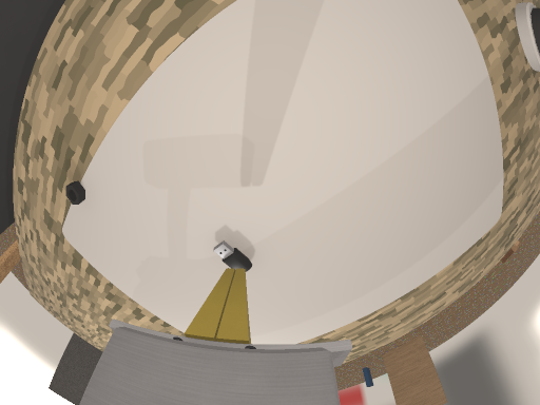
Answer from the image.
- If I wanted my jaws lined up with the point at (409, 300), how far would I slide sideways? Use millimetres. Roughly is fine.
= right 214
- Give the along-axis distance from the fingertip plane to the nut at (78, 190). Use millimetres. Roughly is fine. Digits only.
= 14
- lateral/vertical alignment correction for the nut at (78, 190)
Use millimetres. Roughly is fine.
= left 147 / up 58
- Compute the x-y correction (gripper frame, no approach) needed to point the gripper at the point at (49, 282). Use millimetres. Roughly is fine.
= left 406 / down 132
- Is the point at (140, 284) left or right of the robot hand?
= left
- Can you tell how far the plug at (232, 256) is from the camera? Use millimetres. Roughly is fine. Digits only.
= 164
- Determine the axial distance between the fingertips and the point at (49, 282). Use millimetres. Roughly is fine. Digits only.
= 26
